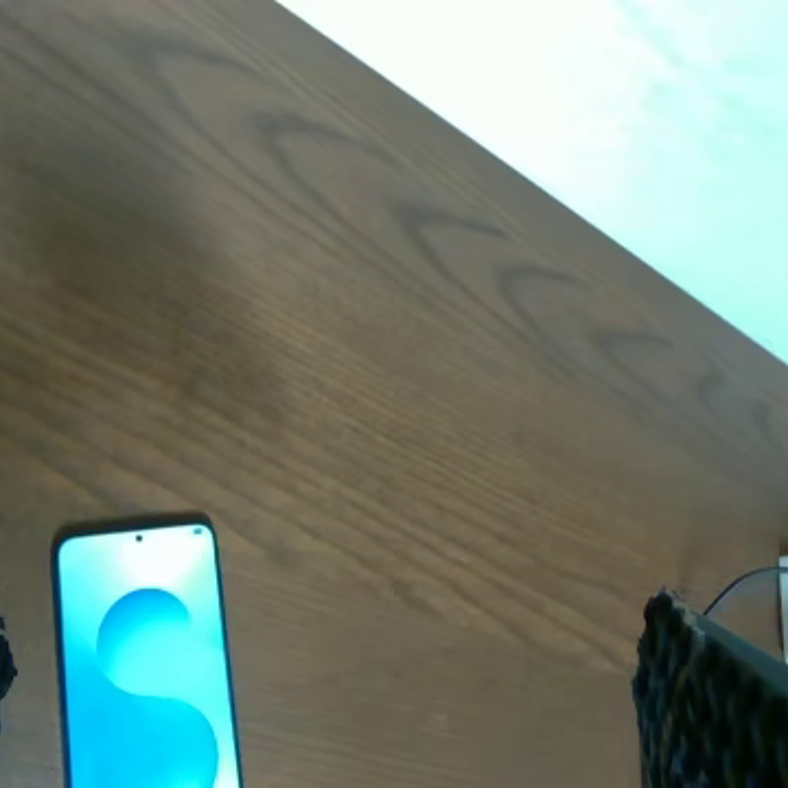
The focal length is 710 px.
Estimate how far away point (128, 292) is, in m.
0.361
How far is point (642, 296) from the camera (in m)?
0.611
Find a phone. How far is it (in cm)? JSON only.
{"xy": [136, 568], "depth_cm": 32.0}
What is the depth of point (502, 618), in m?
0.437
